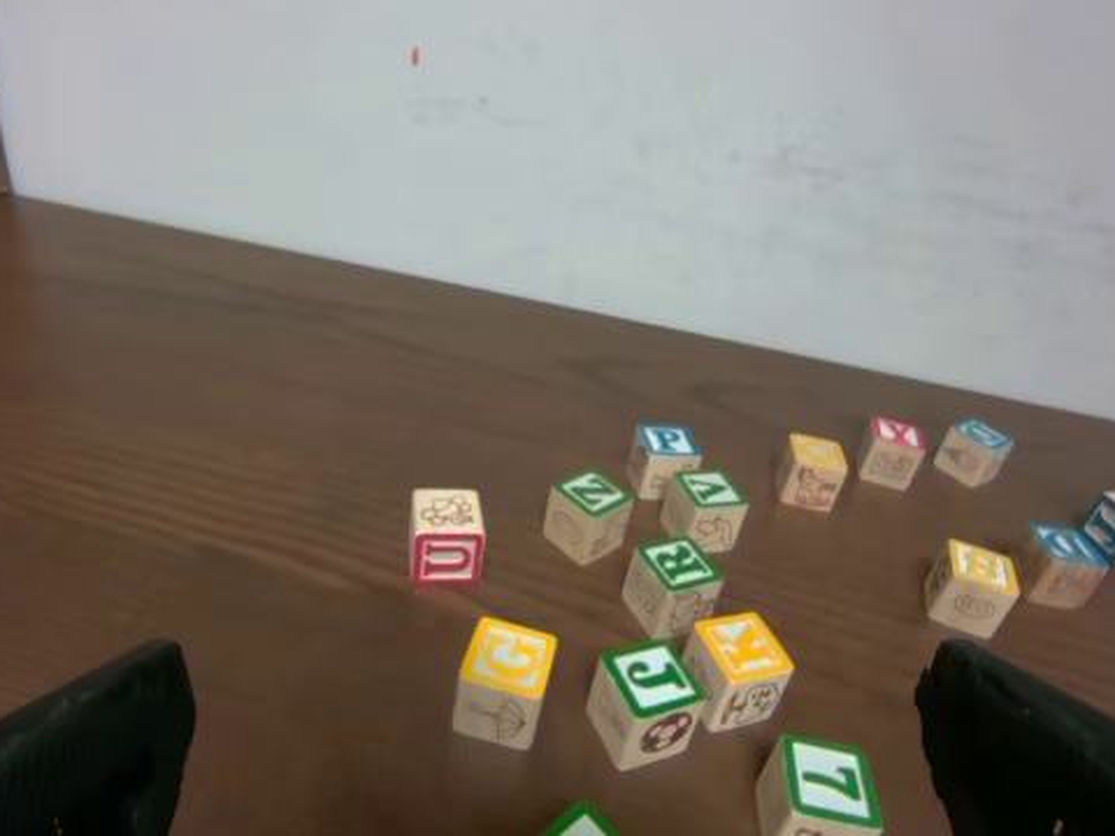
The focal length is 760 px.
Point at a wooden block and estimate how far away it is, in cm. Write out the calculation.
Pixel: (588, 502)
Opposite edges: (552, 492), (623, 540)
Apparent span = sqrt((623 - 552)^2 + (540 - 492)^2) = 86 px
True span ≈ 4.3 cm
Distance from the camera = focal length * true span / apparent span = 760 * 4.3 / 86 = 38.0 cm
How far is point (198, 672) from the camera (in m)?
0.278
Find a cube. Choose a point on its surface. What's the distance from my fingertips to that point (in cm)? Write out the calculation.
Where the fingertips would meet: pixel (543, 686), depth ≈ 9.5 cm
Cube: pixel (739, 662), depth ≈ 28.4 cm
Forward = object depth - fingertip depth = 28.4 - 9.5 = 18.9 cm
Right of the fingertips ≈ 7.2 cm
Down from the fingertips ≈ 5.8 cm
Distance = sqrt(forward^2 + right^2 + down^2) = sqrt(18.9^2 + 7.2^2 + 5.8^2) = 21.0 cm
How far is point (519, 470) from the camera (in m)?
0.419
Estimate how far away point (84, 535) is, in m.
0.327
